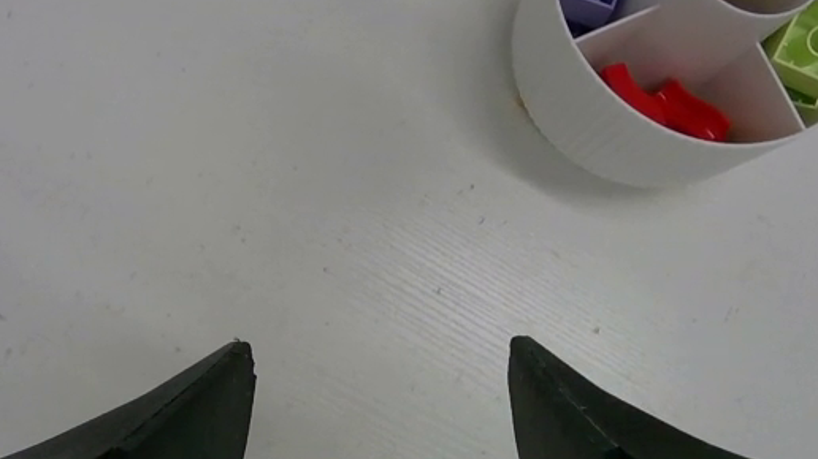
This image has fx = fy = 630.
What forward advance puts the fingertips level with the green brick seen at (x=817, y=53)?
Around 152 mm forward.

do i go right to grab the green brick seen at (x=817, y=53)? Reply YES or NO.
YES

